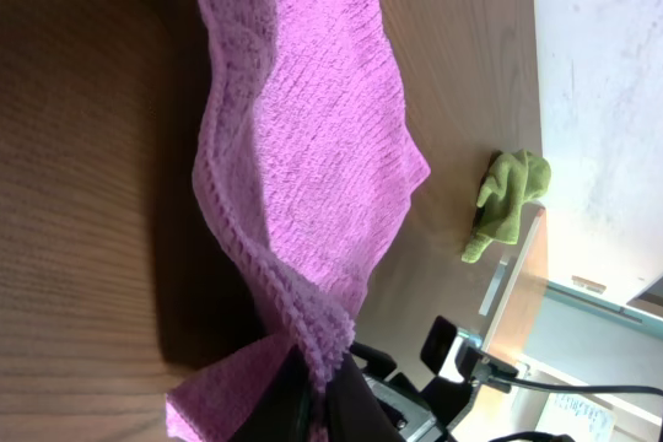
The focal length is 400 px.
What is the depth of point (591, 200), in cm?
106.1
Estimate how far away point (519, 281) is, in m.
1.294
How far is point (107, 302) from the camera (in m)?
0.176
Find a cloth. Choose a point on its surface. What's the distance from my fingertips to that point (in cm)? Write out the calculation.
Where the fingertips would meet: pixel (311, 363), depth ≈ 9.5 cm
Cloth: pixel (516, 183), depth ≈ 55.4 cm
Ahead = object depth − fingertip depth = 55.4 − 9.5 = 45.9 cm
Right of the fingertips ≈ 28.0 cm
Down from the fingertips ≈ -8.7 cm
Total distance = √(ahead² + right² + down²) = √(45.9² + 28.0² + (-8.7)²) = 54.5 cm
